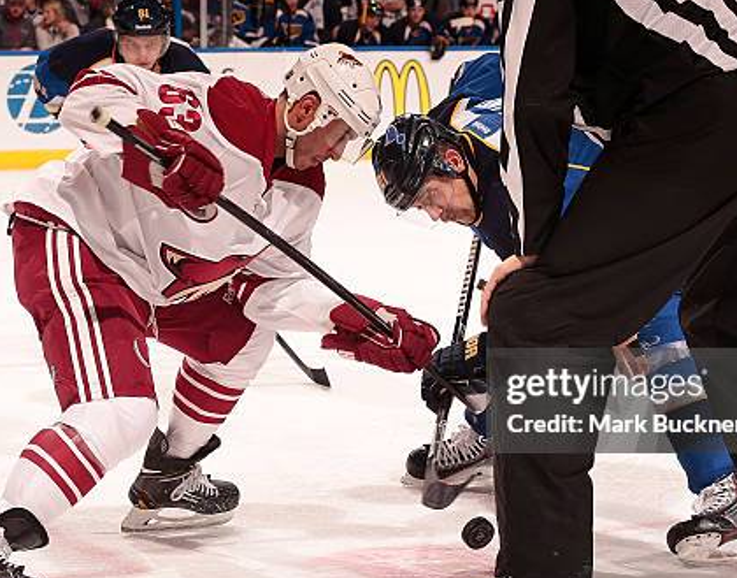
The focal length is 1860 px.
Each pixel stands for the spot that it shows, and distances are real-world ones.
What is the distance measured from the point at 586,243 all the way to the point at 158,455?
1.35 metres

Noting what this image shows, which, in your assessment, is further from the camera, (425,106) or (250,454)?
(425,106)

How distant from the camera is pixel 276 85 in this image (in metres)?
11.5

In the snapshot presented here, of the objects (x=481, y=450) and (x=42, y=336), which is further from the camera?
(x=481, y=450)

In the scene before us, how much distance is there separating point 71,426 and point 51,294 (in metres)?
0.31

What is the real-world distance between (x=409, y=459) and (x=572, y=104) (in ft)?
5.04

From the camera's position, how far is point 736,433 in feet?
10.2

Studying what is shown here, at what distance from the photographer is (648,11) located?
9.05 feet

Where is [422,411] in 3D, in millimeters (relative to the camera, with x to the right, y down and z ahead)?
(139, 318, 4821)

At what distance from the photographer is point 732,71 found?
2798 millimetres

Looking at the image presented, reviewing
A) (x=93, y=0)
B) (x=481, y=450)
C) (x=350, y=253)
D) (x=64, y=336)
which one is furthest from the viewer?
(x=93, y=0)

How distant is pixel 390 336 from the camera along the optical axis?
3476 mm

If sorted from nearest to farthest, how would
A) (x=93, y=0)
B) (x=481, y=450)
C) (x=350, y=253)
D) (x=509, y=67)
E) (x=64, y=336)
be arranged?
(x=509, y=67) → (x=64, y=336) → (x=481, y=450) → (x=350, y=253) → (x=93, y=0)

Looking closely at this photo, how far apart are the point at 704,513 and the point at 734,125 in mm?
954

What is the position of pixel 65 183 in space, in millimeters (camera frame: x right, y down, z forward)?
(-566, -197, 3479)

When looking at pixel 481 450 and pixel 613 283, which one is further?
pixel 481 450

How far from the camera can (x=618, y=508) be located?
3851 millimetres

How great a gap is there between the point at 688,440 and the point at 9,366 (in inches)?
97.8

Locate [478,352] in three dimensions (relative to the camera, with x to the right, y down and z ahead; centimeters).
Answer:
(23, 13, 382)

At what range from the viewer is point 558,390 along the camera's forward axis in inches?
112

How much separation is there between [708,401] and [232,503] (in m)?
1.09

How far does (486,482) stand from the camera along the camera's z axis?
4110 mm

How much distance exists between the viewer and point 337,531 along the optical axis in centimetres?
371
